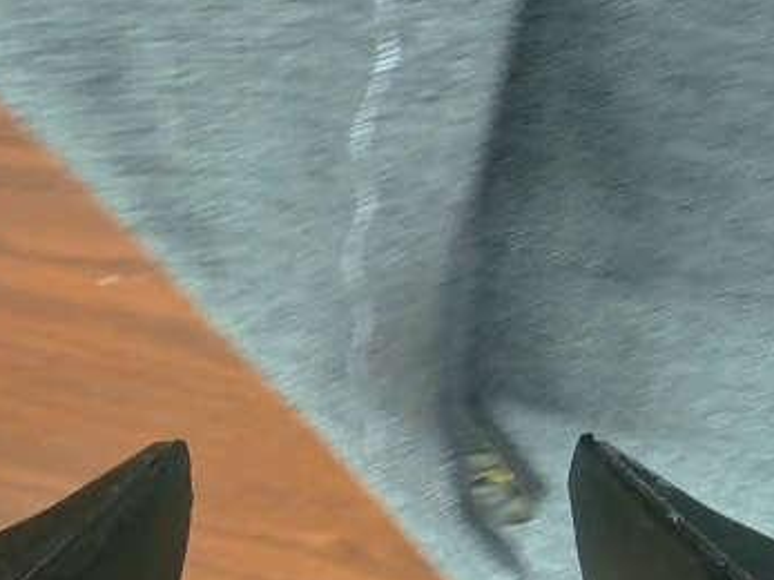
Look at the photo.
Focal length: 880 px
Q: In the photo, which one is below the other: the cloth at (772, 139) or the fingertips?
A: the fingertips
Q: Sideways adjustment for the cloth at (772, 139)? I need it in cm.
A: right by 7 cm
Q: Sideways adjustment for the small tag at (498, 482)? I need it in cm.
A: right by 3 cm
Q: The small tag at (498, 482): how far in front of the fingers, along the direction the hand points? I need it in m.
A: 0.03 m
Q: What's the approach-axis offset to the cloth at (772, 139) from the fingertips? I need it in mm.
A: 37 mm
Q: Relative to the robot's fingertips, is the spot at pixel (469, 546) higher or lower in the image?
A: lower
